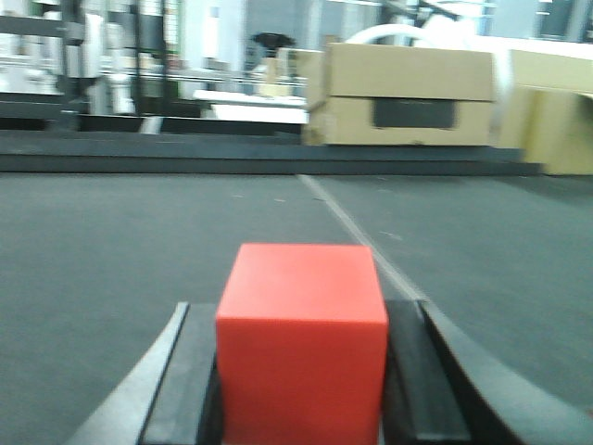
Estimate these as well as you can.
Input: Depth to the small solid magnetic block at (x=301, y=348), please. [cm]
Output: 9.3 centimetres.
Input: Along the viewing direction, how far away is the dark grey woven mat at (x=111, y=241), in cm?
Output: 73.8 centimetres.
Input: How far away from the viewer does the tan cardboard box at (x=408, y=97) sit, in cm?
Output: 118.9 centimetres.
